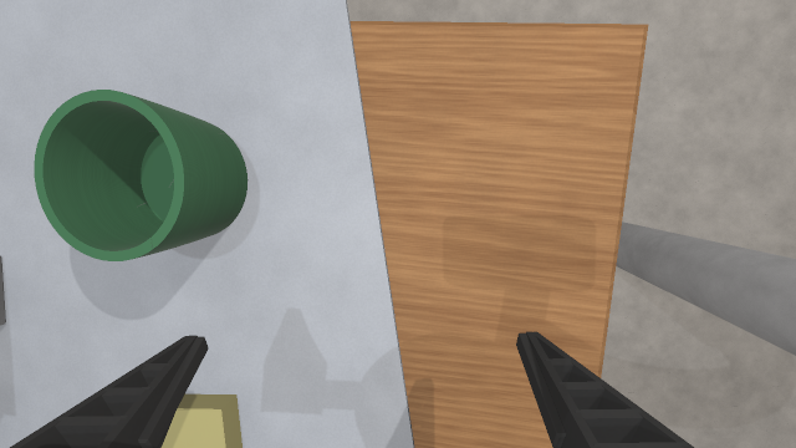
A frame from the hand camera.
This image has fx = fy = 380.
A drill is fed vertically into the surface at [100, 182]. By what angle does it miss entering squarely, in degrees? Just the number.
87
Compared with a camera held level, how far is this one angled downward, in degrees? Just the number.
80
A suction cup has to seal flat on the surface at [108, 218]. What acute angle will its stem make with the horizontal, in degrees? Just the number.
3
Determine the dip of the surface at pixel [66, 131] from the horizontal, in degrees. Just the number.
89
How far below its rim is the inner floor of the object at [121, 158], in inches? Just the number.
1.4
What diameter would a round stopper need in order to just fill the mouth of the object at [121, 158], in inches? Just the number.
1.7
